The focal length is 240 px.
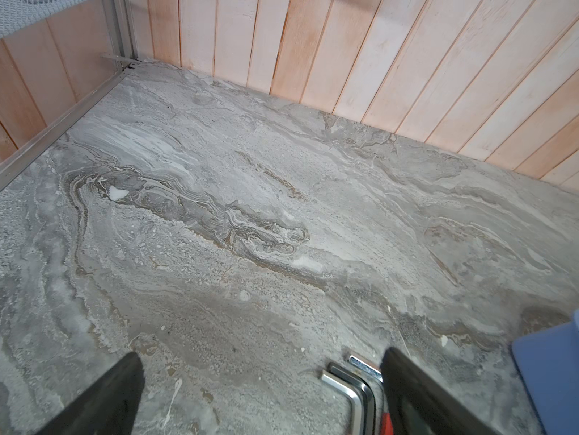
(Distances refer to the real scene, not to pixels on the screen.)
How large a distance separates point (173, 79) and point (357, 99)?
35.7cm

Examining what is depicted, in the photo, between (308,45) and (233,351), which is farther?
(308,45)

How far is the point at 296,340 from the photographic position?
0.751 ft

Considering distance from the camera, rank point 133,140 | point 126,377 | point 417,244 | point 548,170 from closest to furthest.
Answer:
point 126,377 < point 133,140 < point 417,244 < point 548,170

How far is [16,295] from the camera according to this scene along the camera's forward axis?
6.97 inches

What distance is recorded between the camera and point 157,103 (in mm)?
370

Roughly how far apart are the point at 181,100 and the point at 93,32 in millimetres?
190

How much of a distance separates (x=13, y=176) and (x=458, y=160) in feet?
2.290

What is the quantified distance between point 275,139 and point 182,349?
0.310 metres

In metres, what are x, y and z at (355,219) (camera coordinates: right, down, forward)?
(0.087, 0.003, 0.346)

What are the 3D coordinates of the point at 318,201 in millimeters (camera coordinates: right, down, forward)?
(38, -21, 347)

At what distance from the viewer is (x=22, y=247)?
199 mm

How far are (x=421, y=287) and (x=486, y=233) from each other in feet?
0.606

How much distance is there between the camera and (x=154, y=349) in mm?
188

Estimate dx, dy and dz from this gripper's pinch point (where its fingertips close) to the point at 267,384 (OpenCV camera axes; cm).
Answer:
(-0.7, 7.8, 10.9)

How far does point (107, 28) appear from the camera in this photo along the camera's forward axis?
0.413 m

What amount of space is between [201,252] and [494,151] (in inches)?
25.26

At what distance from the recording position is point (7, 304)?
0.172 metres

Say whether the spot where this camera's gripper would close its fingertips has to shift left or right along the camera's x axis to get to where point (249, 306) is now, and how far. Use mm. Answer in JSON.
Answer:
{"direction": "left", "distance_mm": 28}

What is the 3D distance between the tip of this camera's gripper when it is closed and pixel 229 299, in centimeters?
14.8

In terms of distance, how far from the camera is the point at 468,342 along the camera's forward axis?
286 millimetres

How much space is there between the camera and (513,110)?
51.9cm

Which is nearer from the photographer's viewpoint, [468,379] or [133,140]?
[468,379]

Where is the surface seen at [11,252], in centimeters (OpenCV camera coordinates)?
(-25.4, 2.9, 19.3)

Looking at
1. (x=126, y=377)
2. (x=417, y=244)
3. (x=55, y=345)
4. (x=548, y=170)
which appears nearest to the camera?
(x=126, y=377)

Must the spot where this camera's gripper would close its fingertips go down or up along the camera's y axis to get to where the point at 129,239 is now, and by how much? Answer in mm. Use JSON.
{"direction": "up", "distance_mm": 32}

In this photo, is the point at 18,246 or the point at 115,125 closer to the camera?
the point at 18,246
